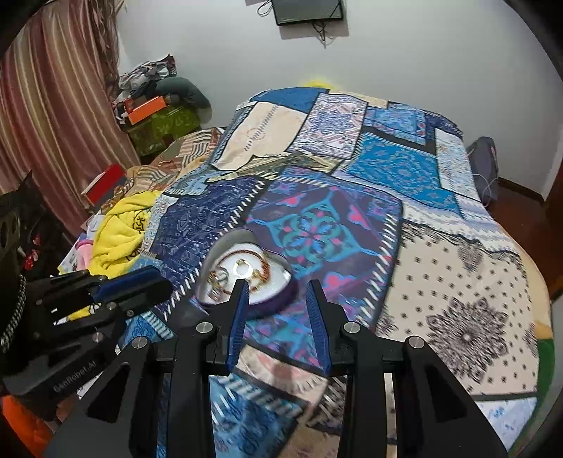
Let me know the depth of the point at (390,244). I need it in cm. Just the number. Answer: 22.6
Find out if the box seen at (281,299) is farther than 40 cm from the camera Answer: Nope.
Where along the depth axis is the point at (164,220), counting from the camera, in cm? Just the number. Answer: 37.7
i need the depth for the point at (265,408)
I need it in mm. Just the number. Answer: 147
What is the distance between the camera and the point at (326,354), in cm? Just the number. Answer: 7.0
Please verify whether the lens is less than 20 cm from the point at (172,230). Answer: Nope.
